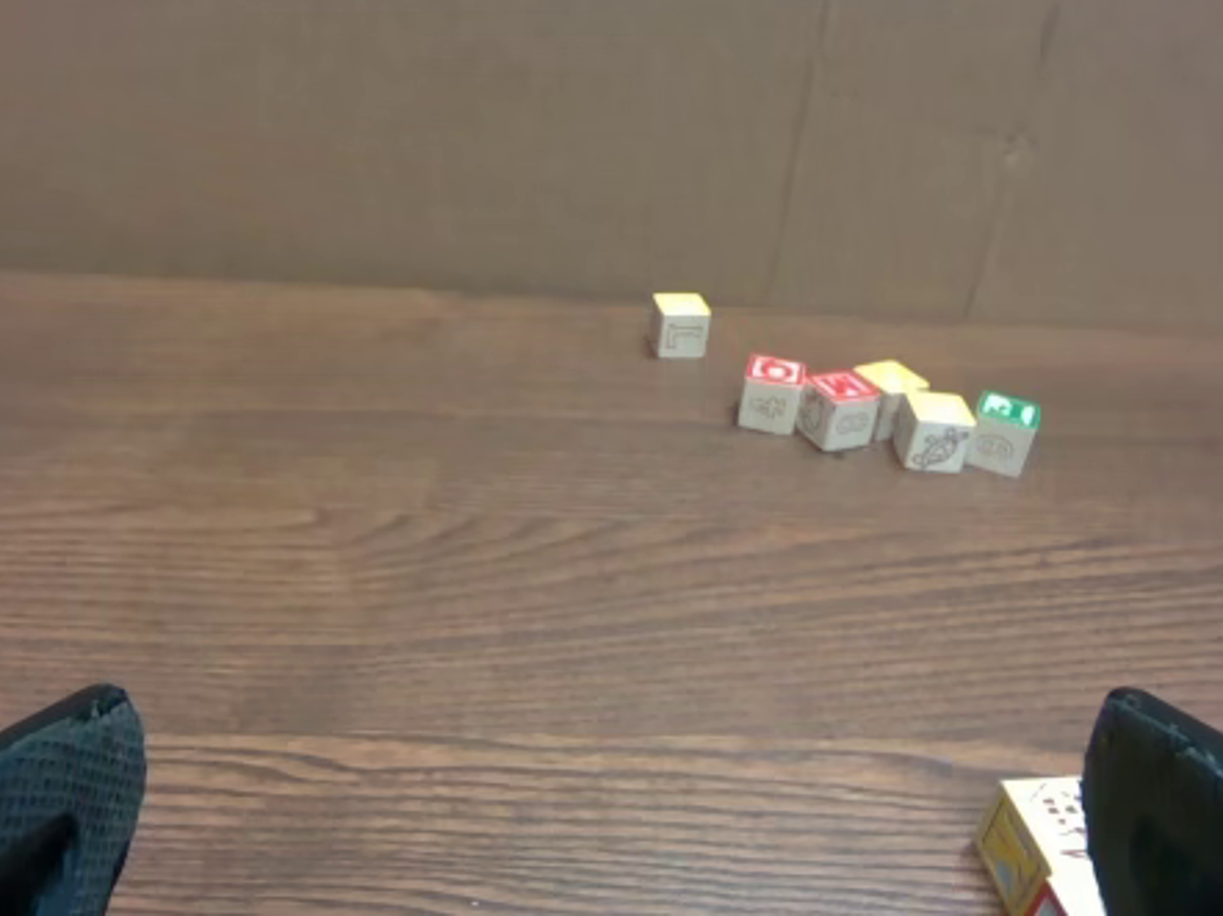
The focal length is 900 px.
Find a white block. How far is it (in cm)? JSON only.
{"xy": [933, 427], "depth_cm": 44.5}
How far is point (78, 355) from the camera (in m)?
0.49
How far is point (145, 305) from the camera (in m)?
0.55
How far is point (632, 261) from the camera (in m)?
0.61
